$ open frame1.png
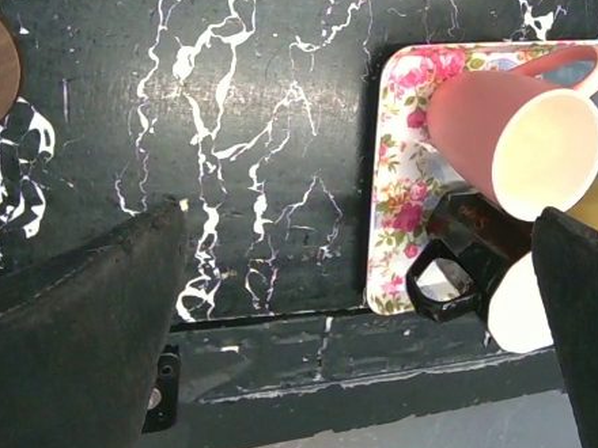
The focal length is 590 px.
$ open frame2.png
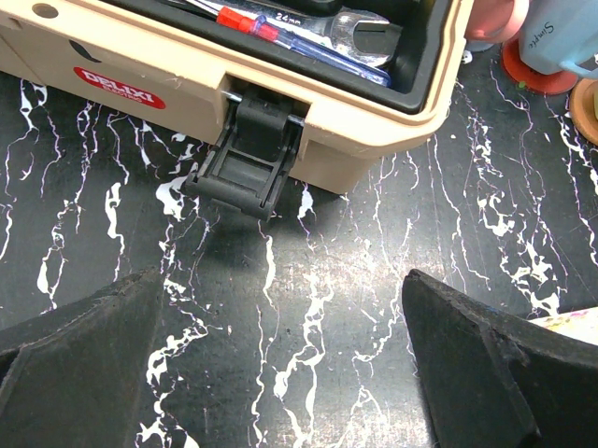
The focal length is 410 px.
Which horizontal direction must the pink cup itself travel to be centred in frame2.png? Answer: left
